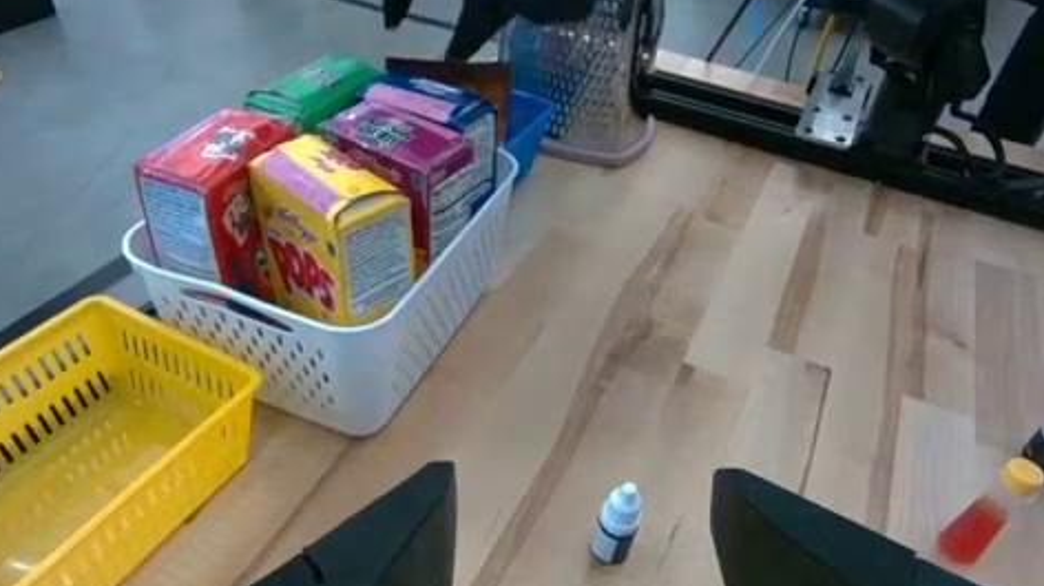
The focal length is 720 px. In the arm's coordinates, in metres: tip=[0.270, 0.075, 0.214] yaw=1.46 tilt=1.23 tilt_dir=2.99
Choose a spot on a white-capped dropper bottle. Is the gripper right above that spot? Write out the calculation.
White-capped dropper bottle: at (620, 516)
Spot straight below the gripper: below the image
Gap right in the image: about 0.052 m
Gap up in the image: about 0.134 m
Image right, in the arm's axes = (cos(yaw), sin(yaw)) = (cos(1.46), sin(1.46)) = (0.111, 0.994)
Image up, in the arm's axes = (-sin(yaw), cos(yaw)) = (-0.994, 0.111)
Move = gap right * image right + gap up * image up = 0.052 * (0.111, 0.994) + 0.134 * (-0.994, 0.111) = (-0.127, 0.067) m
Goal = tip + move = (0.270, 0.075) + (-0.127, 0.067) = (0.143, 0.142) m
Distance to move = sqrt((-0.127)^2 + 0.067^2) = 0.144 m
Lined up (within 0.02 m)? 0.144 >= 0.02, so no
